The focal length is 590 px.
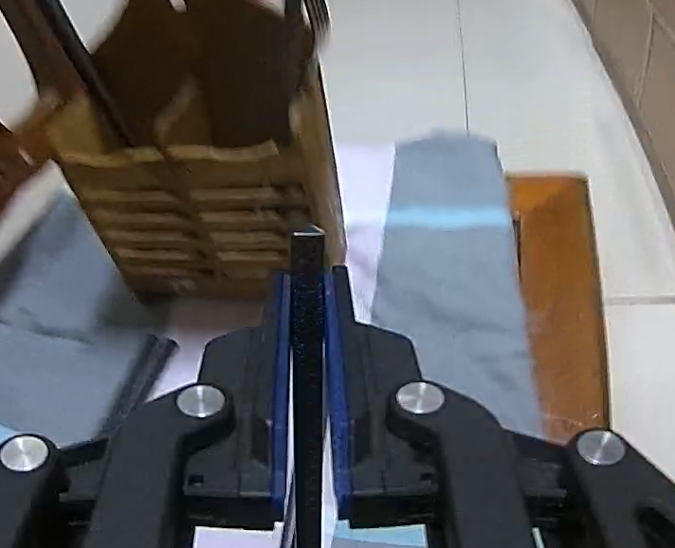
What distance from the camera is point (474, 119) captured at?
1.188 metres

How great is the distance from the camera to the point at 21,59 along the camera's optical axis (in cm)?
88.4

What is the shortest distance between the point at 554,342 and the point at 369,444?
274mm

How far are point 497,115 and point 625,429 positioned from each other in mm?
743

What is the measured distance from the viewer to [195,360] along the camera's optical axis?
13.48 inches

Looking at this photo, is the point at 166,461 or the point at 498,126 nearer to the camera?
the point at 166,461

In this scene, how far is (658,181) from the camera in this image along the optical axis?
0.966 metres

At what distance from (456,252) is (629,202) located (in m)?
0.764

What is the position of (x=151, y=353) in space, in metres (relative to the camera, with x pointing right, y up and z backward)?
(-0.114, -0.052, -0.349)

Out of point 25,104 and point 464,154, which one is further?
point 25,104

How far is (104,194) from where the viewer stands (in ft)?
0.987

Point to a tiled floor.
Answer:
(462, 55)

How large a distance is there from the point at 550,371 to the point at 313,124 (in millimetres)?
185

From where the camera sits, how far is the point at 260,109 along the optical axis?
0.309 m

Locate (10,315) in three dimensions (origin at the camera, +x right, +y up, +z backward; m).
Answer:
(-0.232, -0.041, -0.375)

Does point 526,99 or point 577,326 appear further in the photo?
point 526,99

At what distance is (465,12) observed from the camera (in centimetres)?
153.7

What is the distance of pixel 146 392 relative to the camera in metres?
0.329
